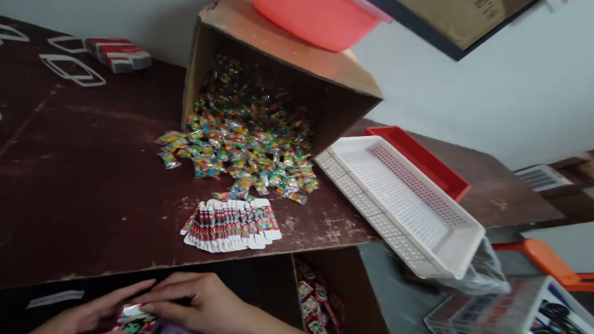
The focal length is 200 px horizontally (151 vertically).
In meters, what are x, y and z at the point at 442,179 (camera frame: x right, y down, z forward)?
(0.795, 0.106, 1.206)

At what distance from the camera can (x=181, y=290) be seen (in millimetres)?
198

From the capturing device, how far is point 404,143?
123.9 centimetres

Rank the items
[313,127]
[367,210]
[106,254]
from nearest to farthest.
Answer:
[106,254] < [367,210] < [313,127]

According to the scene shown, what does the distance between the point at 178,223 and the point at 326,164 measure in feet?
1.65

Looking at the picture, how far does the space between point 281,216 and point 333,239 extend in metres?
0.16

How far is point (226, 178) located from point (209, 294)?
1.085 feet

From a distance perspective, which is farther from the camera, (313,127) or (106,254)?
(313,127)

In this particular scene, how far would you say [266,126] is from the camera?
27.02 inches

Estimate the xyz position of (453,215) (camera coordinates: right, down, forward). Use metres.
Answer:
(0.605, 0.258, 0.829)

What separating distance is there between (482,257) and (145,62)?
7.277 feet

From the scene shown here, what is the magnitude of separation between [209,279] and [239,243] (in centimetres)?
14.4

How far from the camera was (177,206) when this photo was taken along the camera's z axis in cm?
37.2

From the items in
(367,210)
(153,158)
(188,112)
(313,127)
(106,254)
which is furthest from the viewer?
(313,127)

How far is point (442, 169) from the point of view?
3.928ft

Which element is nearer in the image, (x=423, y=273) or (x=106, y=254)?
(x=106, y=254)

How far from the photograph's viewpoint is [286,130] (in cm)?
68.0

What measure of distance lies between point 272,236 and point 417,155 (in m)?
1.13

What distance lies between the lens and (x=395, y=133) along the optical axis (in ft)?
4.05

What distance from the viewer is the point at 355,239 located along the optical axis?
54.7 cm

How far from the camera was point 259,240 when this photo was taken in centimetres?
39.4

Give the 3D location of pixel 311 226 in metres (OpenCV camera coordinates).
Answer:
(0.036, 0.208, 0.505)

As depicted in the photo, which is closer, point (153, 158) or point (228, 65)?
point (153, 158)
